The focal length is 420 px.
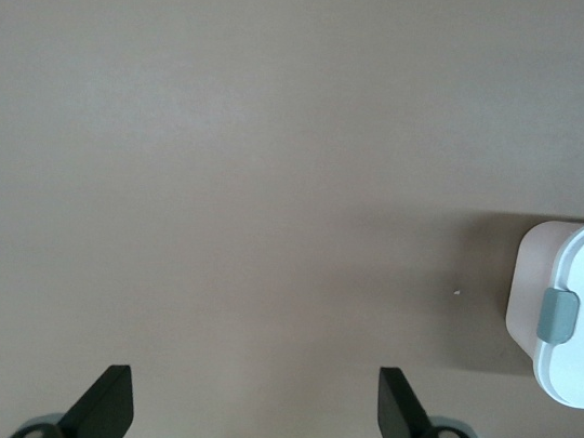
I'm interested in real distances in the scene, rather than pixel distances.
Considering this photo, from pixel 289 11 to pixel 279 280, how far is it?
388mm

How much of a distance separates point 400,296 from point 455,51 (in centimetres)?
36.4

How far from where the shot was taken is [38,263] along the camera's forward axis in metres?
0.643

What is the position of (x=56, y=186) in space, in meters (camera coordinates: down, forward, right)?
(-0.049, 0.625, -0.357)

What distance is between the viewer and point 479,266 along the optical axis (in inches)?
25.23

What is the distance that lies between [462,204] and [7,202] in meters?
0.691

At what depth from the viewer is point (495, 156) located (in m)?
0.617

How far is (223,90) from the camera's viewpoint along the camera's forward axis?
1.984ft

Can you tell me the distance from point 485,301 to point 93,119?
2.138 feet

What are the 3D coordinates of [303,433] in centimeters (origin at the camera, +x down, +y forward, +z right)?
(35.6, 68.4, 1.9)

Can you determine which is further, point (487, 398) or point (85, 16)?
point (487, 398)

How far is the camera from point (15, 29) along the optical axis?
59.3 centimetres

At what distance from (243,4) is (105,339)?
1.803 ft

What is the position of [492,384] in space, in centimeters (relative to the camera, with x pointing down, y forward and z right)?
(26.6, 66.9, 32.2)

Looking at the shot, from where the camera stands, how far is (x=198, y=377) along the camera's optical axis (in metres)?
0.670

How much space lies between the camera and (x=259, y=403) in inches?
26.64

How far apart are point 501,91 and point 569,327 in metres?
0.329

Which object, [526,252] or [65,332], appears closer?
[526,252]

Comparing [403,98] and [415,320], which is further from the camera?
[415,320]

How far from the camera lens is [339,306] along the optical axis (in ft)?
2.137

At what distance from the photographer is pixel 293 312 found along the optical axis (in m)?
0.653
